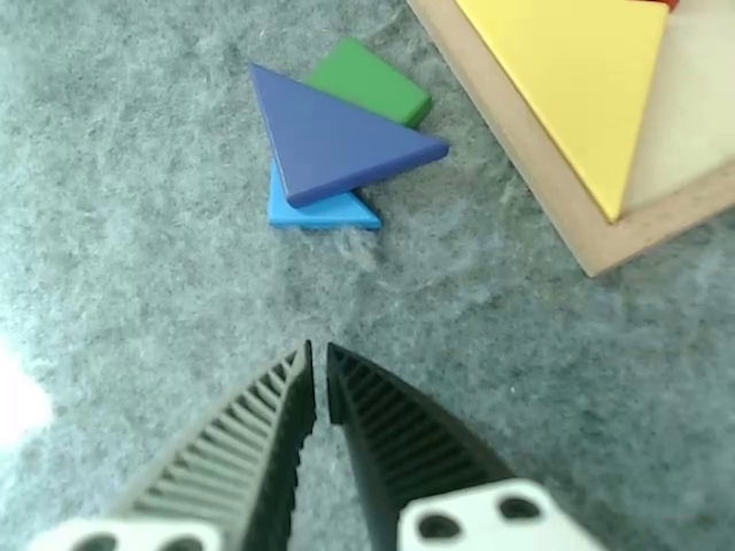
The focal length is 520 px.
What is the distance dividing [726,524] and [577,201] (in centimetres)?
8.9

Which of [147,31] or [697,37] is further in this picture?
[147,31]

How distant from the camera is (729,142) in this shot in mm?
138

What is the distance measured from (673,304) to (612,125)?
0.051 m

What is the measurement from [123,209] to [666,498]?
178mm

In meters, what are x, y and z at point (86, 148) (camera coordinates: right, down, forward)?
(-0.093, -0.042, 0.181)

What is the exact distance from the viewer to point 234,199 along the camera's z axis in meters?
0.166

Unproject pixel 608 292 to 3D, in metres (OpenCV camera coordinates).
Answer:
(0.068, 0.006, 0.141)

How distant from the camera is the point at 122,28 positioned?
0.625ft

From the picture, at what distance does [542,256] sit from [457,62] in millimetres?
62

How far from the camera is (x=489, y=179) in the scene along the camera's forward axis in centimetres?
15.1

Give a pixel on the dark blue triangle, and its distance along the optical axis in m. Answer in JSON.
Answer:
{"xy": [334, 145], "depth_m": 0.142}

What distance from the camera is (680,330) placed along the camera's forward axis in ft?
0.450

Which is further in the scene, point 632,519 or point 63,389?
point 63,389

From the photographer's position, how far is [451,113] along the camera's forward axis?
0.512 ft

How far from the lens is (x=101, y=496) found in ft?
0.512

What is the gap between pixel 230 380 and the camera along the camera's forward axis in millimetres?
156
